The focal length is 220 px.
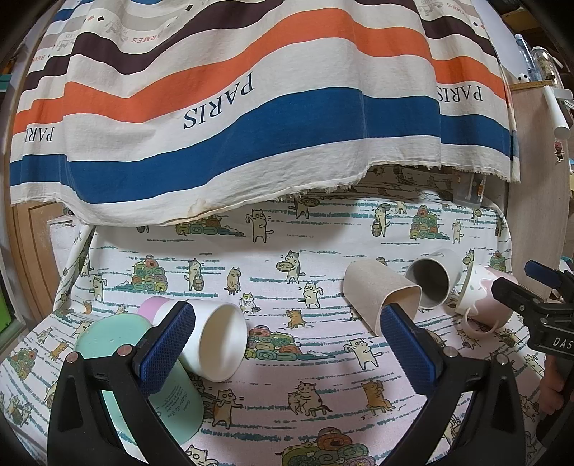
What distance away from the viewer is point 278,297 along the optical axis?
1.093 feet

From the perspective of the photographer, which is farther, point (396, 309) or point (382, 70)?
point (382, 70)

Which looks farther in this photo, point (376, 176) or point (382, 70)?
point (376, 176)

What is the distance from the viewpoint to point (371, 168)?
47.3 centimetres

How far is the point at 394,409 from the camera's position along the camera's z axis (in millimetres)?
135

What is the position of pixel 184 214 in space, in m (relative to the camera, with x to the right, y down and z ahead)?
(-0.122, -0.030, 0.246)

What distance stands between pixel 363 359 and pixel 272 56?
14.33 inches

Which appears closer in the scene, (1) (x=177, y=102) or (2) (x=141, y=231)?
(1) (x=177, y=102)

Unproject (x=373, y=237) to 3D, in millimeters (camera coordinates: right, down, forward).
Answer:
(144, -3, 346)

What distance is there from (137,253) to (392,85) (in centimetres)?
49.9

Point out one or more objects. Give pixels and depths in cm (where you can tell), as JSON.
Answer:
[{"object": "pink mug", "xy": [484, 298]}, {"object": "mint cup", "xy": [174, 401]}, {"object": "white cup", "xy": [219, 341], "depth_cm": 18.3}, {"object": "grey mug", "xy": [434, 278], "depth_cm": 33.2}, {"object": "beige square cup", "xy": [380, 292], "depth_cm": 23.3}]

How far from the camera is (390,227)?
1.130 feet

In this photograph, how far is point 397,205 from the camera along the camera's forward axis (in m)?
0.337

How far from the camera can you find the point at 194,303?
0.598 ft

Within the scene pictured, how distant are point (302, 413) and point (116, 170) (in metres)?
0.369

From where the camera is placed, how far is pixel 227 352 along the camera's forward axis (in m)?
0.195

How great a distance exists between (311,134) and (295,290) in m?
0.232

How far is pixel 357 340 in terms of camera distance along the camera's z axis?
9.40 inches
